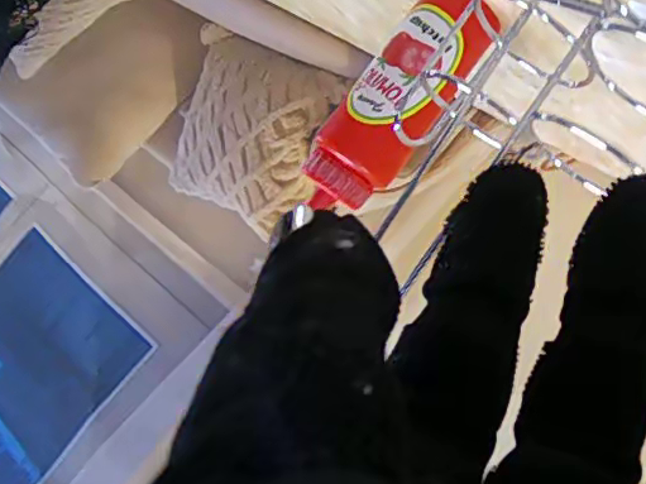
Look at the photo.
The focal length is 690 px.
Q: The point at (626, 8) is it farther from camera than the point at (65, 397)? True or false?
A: false
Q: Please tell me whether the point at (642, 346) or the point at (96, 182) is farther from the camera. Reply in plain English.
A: Of the point at (642, 346) and the point at (96, 182), the one sitting further away is the point at (96, 182).
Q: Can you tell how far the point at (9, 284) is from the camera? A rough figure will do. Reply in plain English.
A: The distance between the lens and the point at (9, 284) is 71 cm.
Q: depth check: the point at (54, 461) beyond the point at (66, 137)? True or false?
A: false
